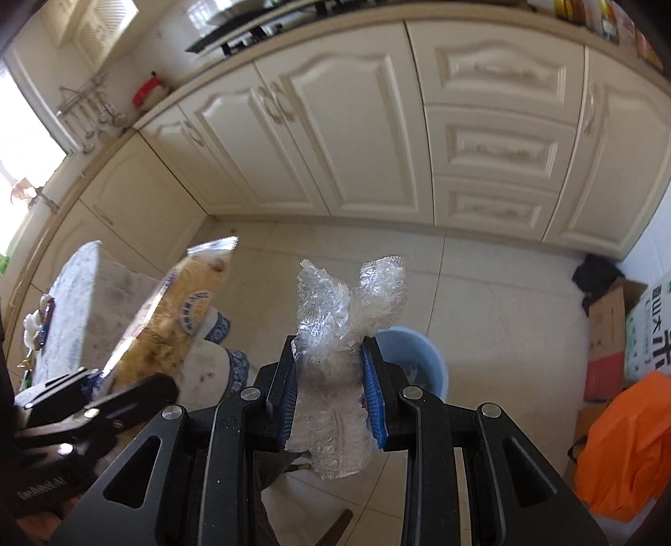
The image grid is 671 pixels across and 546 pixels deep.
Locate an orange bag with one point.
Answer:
[625,443]

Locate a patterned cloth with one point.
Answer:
[73, 302]

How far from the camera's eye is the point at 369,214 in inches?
36.30

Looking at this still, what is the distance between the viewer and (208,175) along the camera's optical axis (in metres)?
1.007

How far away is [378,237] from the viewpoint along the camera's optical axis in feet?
3.190

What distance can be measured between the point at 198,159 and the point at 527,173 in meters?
1.165

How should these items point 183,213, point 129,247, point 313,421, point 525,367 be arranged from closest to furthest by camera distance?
point 313,421
point 525,367
point 129,247
point 183,213

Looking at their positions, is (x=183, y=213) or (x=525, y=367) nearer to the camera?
(x=525, y=367)

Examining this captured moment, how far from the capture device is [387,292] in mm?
122

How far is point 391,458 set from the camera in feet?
1.899

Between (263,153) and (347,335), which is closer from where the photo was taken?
(347,335)

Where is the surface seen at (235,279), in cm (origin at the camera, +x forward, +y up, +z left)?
(109.4, -2.7, 43.5)

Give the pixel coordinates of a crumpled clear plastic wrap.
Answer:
(342,311)

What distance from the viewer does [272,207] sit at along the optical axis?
109.3 cm

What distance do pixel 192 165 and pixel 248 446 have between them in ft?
3.951

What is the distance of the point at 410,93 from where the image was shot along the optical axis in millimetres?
476

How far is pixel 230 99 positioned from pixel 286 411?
0.836m

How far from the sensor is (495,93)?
38.6 cm

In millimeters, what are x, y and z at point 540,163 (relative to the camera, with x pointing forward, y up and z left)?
(467, 273, -516)

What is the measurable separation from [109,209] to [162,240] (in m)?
0.332
